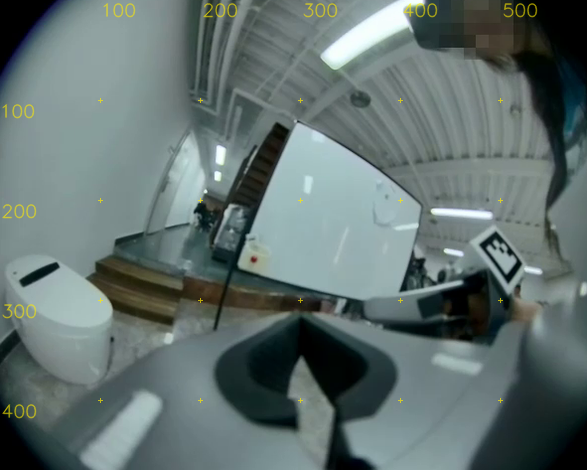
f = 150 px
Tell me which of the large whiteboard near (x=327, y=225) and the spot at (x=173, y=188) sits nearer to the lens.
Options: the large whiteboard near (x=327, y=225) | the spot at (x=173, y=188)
the large whiteboard near (x=327, y=225)

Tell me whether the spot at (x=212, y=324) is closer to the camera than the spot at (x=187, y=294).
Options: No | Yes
Yes

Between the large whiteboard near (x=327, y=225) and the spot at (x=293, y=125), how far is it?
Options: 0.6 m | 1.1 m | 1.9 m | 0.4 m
0.6 m

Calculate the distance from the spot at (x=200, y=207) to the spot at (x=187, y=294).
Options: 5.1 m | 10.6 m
5.1 m

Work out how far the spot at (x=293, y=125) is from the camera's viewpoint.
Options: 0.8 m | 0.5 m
0.8 m

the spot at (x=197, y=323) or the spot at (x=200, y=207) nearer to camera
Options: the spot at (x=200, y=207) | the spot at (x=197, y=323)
the spot at (x=197, y=323)

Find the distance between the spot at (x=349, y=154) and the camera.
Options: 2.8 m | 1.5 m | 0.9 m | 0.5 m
0.9 m

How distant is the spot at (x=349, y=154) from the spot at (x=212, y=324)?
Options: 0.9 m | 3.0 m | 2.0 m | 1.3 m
2.0 m

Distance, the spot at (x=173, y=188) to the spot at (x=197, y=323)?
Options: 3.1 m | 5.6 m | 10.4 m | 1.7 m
3.1 m

